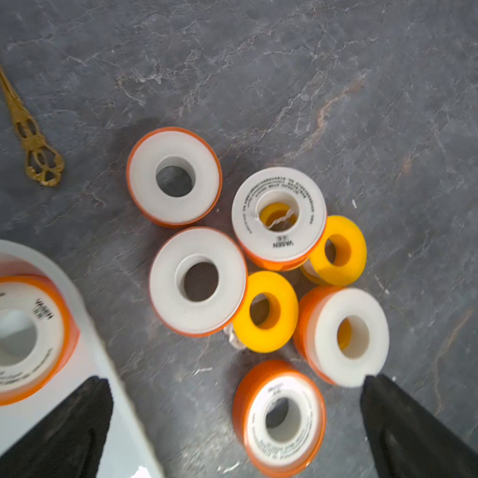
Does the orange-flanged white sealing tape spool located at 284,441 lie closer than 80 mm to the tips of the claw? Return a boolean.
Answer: false
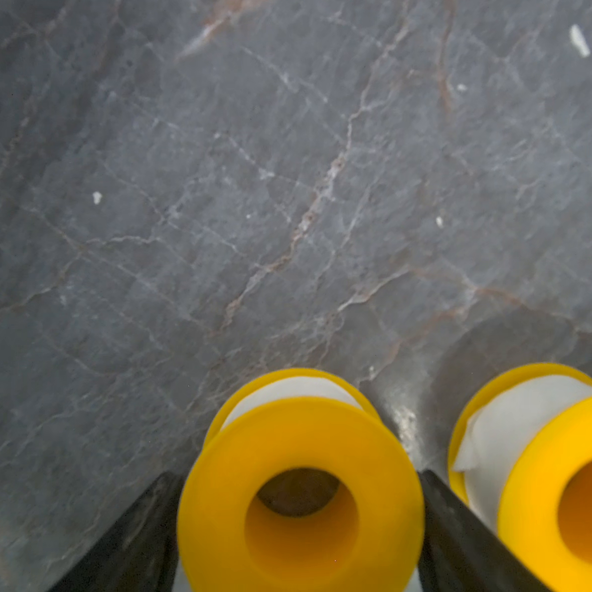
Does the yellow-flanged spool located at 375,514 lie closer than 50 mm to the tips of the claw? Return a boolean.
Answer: true
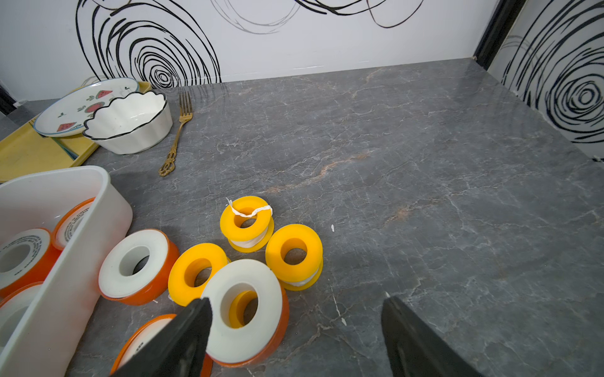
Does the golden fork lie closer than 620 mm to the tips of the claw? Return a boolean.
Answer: true
